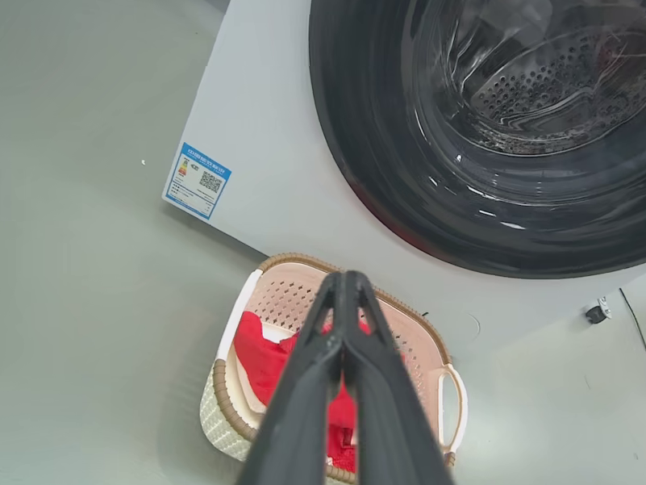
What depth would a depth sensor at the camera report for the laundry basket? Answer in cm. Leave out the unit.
52.9
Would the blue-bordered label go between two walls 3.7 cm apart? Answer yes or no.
no
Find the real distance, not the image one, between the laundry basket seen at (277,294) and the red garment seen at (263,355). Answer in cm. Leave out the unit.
8.7
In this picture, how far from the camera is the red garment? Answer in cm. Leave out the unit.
48.0
